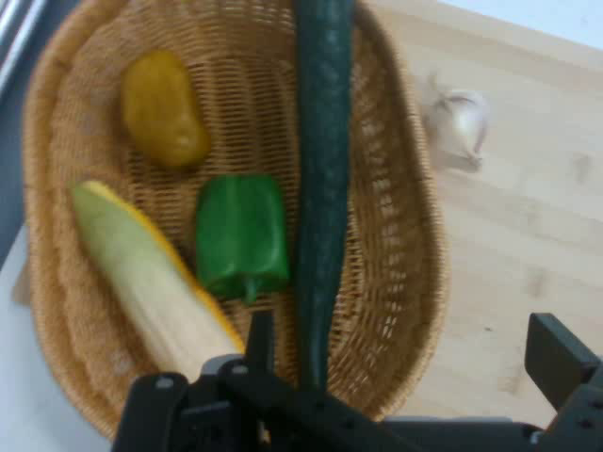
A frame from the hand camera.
Question: Estimate the camera's range to the green bell pepper seen at <242, 236>.
Answer: That's 14.5in.

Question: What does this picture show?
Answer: A tan wicker basket holding several vegetable-like items, including a green bell pepper and a long dark green cucumber, sits with a garlic bulb beside it on a light wood surface, with black gripper parts in the foreground.

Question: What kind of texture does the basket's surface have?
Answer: The basket has a woven, wicker-like texture.

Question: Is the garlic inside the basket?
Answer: No, it's outside the basket.

Question: If I'm looking through this camera, how far away is the yellowish-brown potato seen at <162, 107>?
Answer: It's roughly 15.8in from the lens.

